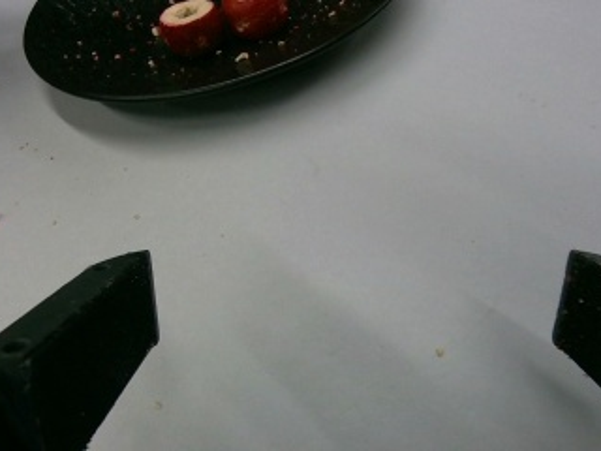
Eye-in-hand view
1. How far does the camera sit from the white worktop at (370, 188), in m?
~0.144 m
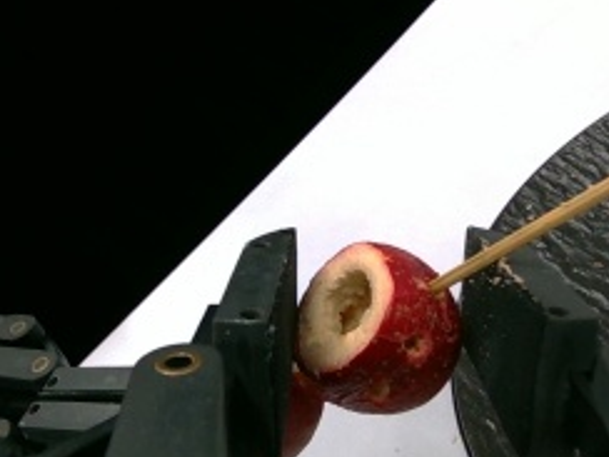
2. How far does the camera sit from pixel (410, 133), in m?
~0.377 m
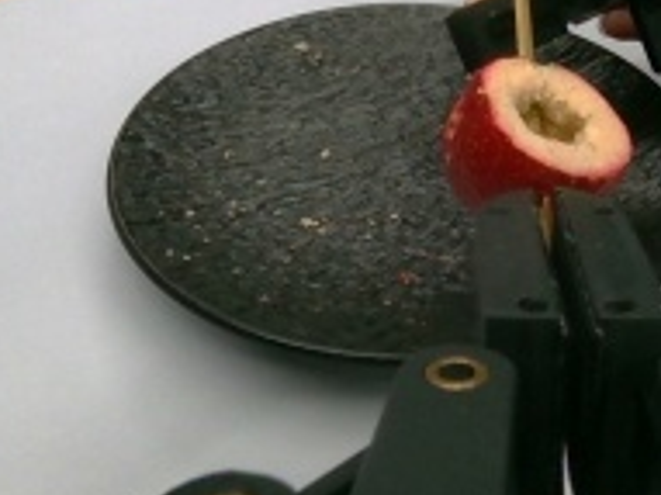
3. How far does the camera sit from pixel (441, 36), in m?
~0.330 m
